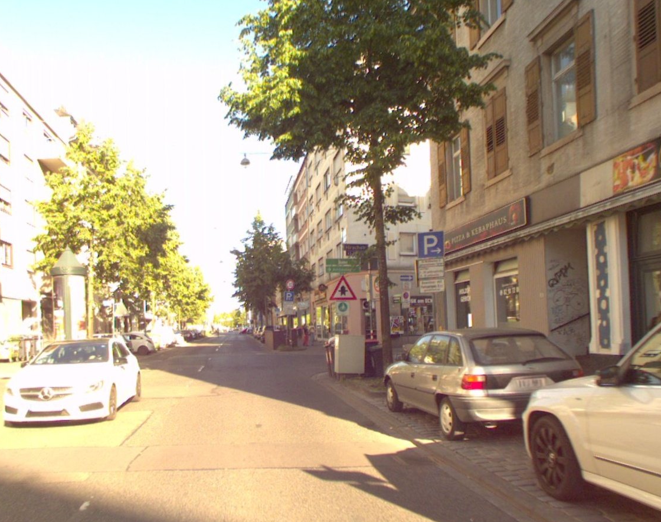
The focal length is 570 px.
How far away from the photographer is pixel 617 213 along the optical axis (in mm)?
11616

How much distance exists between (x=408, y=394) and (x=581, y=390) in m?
5.71

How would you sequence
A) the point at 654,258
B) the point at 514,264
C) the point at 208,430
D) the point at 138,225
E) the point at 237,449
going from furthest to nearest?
the point at 138,225, the point at 514,264, the point at 654,258, the point at 208,430, the point at 237,449

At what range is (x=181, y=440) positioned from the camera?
737cm

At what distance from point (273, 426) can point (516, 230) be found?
28.6 feet

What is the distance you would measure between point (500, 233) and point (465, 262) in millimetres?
2549

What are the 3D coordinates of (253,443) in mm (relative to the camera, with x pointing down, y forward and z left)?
(2343, 7169, 1026)

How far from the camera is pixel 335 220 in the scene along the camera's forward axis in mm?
39397

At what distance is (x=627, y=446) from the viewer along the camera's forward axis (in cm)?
420

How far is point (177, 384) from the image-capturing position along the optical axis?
15063mm

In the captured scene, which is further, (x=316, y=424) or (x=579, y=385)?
(x=316, y=424)

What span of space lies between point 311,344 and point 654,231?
30.5 metres

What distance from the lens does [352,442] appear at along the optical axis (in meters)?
7.67

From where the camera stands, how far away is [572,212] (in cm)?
1254

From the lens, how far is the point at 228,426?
28.1 feet

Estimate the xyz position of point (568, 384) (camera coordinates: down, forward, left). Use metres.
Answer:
(1.05, 5.17, -1.94)

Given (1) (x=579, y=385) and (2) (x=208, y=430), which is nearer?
(1) (x=579, y=385)

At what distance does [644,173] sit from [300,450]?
24.7 feet

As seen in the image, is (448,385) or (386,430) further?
(386,430)

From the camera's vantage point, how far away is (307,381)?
629 inches

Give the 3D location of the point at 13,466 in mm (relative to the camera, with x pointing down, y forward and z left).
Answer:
(2318, 5844, 3639)

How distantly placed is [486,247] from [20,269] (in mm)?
26279

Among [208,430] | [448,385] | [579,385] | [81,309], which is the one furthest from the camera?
[81,309]
